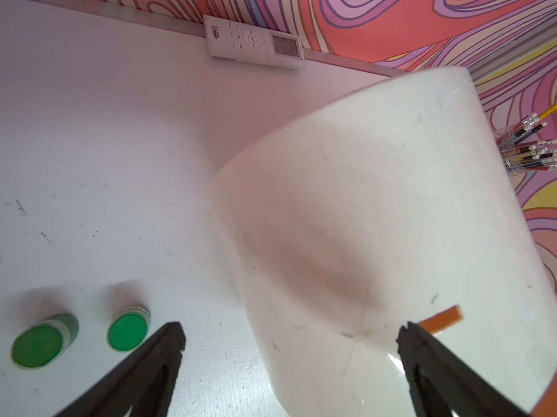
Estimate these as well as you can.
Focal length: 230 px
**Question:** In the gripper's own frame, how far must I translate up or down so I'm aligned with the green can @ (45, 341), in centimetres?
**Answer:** down by 10

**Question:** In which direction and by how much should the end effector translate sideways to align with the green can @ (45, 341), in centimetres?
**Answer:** left by 21

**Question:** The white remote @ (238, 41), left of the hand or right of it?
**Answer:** left

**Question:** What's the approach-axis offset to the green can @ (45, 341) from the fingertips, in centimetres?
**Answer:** 6

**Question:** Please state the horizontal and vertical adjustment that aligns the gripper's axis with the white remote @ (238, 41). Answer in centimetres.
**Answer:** left by 7 / up by 13

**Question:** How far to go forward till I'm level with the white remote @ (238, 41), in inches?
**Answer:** 13

